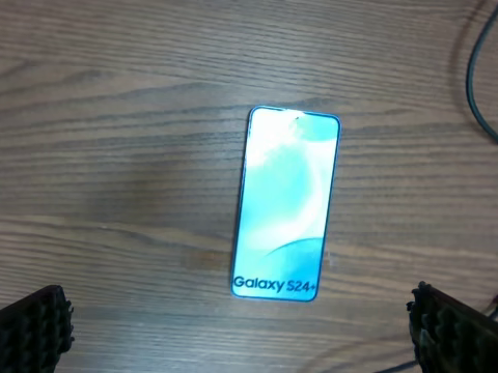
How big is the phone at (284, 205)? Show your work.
Actual size ≈ 15.6 cm
Edge pixels: (273, 298), (296, 111)
Size in pixels = sqrt((296 - 273)^2 + (298 - 111)^2) = 188 px
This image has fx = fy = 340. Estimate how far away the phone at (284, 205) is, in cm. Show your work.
Distance from the camera = focal length * actual size / size in pixels = 340 * 15.6 / 188 = 28.2 cm
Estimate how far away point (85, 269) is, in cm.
27.5
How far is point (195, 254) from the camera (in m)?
0.282
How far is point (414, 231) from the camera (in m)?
0.299
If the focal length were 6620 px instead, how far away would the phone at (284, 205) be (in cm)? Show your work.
Distance from the camera = focal length * actual size / size in pixels = 6620 * 15.6 / 188 = 549.3 cm
